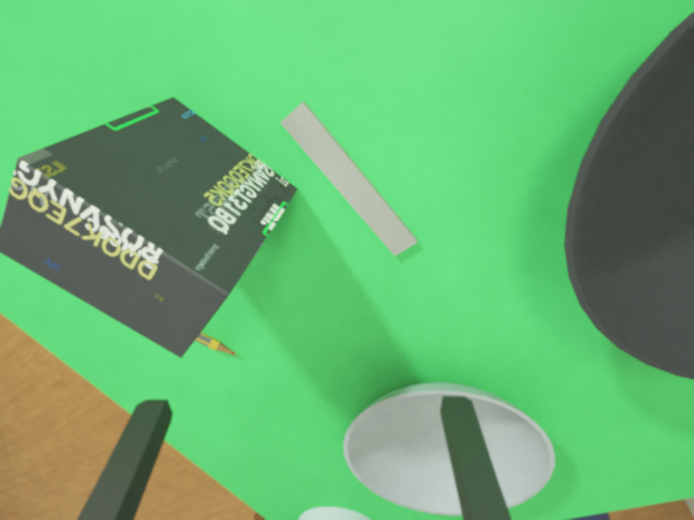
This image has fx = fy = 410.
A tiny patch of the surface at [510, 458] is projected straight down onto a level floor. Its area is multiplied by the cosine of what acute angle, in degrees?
42
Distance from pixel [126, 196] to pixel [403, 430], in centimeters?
26.9
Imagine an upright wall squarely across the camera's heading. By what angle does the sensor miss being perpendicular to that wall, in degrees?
33
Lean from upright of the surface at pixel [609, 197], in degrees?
48
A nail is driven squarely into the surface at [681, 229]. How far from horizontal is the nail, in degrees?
79
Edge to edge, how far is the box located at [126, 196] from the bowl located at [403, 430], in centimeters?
12.5
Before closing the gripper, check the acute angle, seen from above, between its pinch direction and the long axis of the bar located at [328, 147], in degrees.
50
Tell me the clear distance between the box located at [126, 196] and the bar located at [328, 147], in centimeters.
1.9
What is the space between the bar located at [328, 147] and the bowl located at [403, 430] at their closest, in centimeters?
8.7
